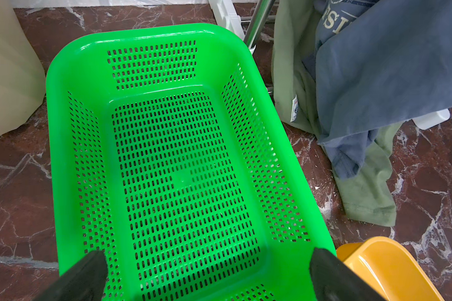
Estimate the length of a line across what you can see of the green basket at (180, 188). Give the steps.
Physical size ≈ 26.8 cm
Edges: (53, 188), (302, 173)
Size in the image = √((302 - 53)² + (188 - 173)²) = 249 px
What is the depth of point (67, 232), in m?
0.20
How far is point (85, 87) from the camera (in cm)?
29.1
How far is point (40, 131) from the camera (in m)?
0.32
